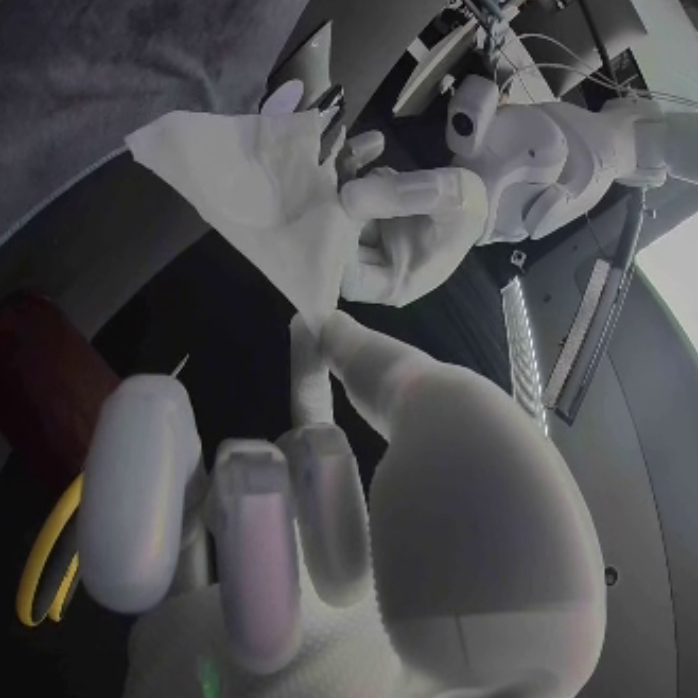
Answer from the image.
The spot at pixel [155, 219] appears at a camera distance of 255 mm.
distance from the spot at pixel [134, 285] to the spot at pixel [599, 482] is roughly 1929 mm
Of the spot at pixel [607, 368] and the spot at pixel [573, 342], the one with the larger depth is the spot at pixel [607, 368].
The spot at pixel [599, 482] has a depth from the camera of 1110 mm.
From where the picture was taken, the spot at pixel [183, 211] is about 296 mm away.
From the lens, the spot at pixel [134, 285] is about 282 mm away.
